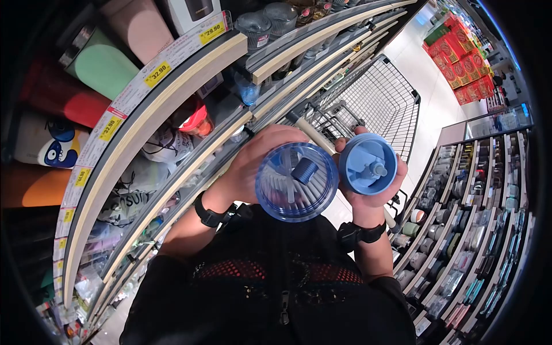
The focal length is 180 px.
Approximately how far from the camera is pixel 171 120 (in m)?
0.34

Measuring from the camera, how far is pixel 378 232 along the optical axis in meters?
0.28

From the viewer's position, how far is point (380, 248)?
28.7 cm

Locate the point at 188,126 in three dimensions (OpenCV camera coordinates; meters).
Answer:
(-0.171, -0.097, 0.344)

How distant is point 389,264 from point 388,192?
0.21m

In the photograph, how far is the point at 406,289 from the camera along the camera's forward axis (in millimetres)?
760

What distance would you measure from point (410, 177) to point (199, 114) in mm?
1982

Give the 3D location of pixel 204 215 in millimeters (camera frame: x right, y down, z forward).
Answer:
(-108, 73, 278)

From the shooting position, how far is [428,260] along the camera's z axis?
771 mm

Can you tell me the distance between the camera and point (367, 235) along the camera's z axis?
0.29m

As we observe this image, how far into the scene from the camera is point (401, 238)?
47.02 inches

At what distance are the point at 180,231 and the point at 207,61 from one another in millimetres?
289

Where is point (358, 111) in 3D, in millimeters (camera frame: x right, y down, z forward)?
(574, -386, 983)

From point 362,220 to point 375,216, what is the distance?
1.02 inches

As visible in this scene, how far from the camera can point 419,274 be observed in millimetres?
762

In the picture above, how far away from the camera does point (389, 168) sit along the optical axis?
20.7 cm

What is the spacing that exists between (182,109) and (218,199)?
0.21m
